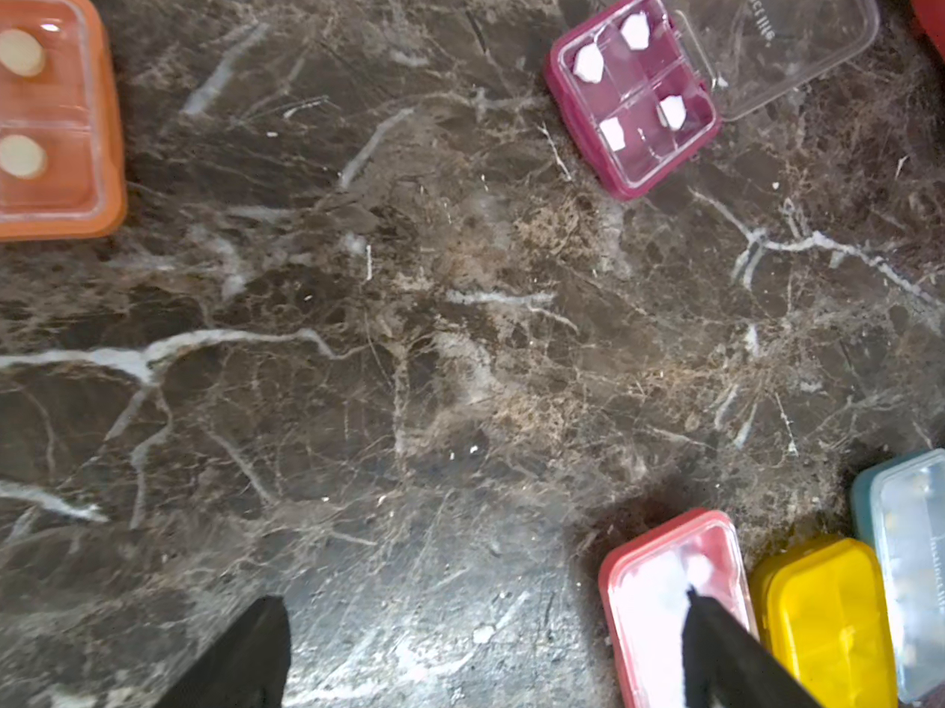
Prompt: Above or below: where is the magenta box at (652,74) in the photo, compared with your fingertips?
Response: above

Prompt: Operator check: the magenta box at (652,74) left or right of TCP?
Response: right

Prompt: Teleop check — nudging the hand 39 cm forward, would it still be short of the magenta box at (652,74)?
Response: no

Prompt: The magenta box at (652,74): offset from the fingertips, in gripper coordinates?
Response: right 7.6 cm, up 8.6 cm, forward 18.9 cm

